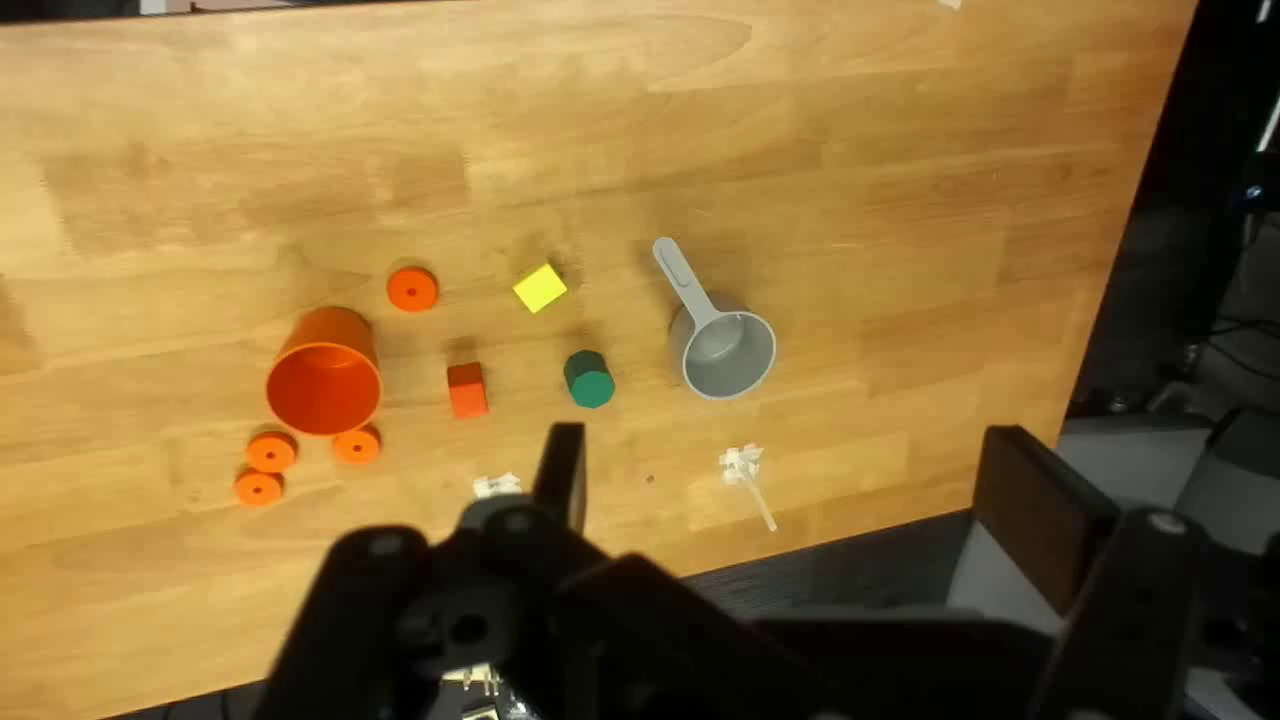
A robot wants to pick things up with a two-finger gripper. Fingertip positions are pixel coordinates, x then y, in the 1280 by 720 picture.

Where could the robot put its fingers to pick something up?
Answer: [[555, 383], [615, 358]]

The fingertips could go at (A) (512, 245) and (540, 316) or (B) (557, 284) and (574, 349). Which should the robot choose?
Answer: A

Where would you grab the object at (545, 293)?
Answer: [[509, 297], [563, 258]]

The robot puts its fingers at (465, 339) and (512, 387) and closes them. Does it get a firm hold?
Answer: No

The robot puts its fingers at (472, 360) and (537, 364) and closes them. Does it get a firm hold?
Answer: No

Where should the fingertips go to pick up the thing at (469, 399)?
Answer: [[438, 388], [495, 380]]

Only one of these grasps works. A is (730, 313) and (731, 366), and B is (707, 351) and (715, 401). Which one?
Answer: B

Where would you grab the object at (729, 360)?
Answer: [[667, 341], [762, 308]]

